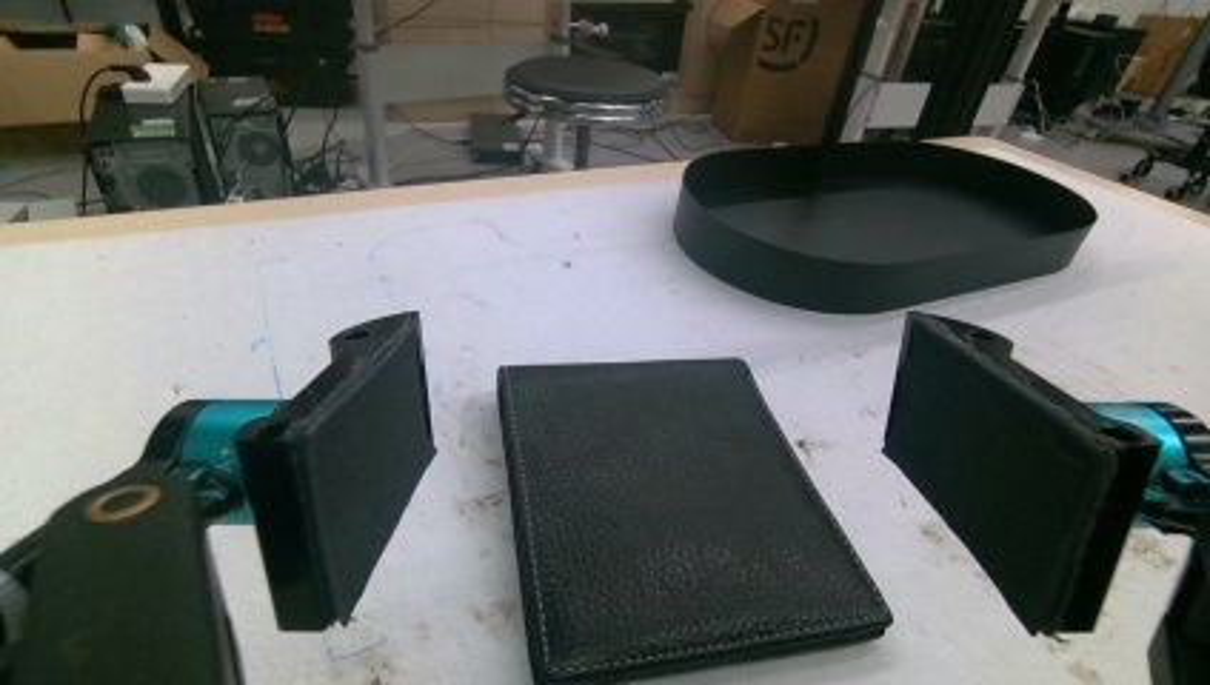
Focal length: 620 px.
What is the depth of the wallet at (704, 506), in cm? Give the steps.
Actual size ≈ 9.7 cm
Opposite edges: (513, 530), (816, 492)
Size in the image = √((816 - 513)² + (530 - 492)²) = 305 px
Depth = focal length · actual size / size in the image = 620 · 9.7 / 305 = 19.7 cm
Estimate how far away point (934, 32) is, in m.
2.31
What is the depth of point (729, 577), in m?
0.17
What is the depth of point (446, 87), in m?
1.73
